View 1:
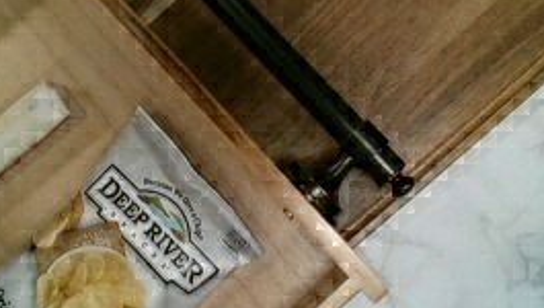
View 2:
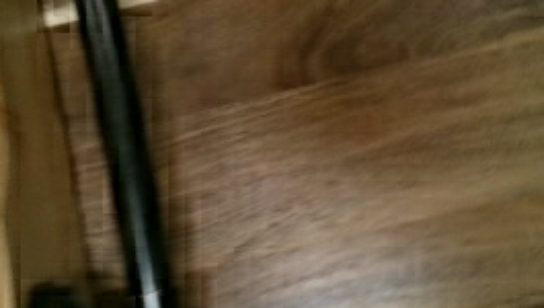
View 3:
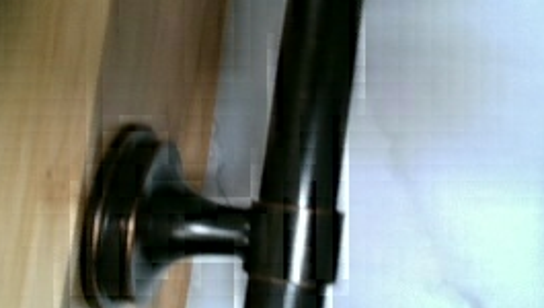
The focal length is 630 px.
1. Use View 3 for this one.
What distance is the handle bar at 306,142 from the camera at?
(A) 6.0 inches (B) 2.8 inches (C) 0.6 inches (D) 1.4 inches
A
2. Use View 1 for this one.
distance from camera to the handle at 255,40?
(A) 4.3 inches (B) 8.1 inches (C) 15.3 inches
C
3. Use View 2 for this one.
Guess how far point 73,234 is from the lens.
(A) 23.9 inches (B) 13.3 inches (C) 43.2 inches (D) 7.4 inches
B
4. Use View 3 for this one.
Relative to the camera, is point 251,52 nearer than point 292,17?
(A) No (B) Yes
A
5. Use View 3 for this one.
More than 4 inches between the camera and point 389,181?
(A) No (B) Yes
B
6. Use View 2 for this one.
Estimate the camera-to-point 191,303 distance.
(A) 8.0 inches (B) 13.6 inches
B
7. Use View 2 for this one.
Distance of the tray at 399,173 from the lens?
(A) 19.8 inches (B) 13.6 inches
B
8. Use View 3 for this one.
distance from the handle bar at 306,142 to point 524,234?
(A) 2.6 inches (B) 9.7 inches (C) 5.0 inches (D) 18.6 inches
C
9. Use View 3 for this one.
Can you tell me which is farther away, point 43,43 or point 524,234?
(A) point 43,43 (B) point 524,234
B
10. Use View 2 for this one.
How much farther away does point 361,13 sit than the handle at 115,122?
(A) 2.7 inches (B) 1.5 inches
A
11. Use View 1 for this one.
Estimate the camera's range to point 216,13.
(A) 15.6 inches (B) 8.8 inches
A
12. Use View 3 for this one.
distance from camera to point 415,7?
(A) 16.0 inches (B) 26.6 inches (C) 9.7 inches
C
